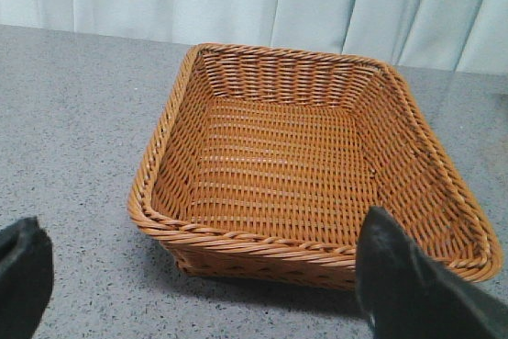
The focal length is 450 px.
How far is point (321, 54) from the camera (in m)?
0.536
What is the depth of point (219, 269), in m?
0.311
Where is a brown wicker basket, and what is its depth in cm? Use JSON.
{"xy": [290, 167], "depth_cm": 43.5}
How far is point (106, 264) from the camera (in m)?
0.332
